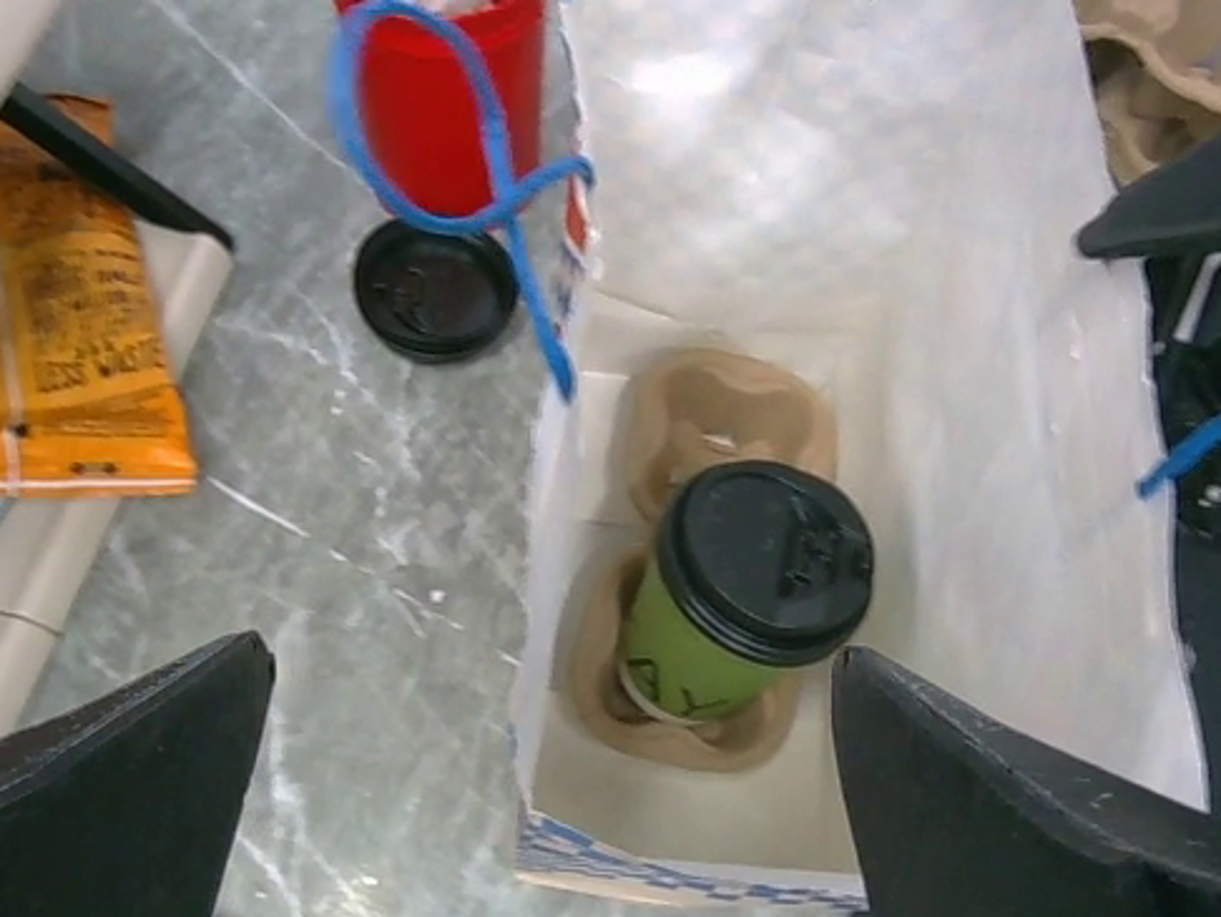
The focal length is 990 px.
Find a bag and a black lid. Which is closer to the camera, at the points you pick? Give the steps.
Bag: at (847, 184), depth ≈ 40.6 cm
Black lid: at (433, 292), depth ≈ 55.3 cm
Depths: 40.6 < 55.3
Answer: bag
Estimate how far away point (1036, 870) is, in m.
0.082
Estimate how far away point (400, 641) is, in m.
0.501
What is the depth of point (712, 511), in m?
0.384
